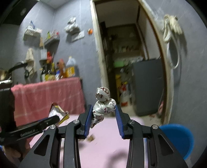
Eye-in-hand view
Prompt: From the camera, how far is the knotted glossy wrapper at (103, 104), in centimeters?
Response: 11.6 centimeters.

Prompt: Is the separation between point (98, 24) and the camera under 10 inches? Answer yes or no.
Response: No.

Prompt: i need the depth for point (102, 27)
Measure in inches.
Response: 57.1 inches.

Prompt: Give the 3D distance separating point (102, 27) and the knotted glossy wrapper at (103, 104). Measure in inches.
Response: 75.6 inches.

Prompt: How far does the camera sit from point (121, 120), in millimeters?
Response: 83 millimeters.

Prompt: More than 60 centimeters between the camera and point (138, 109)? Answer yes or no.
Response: Yes.

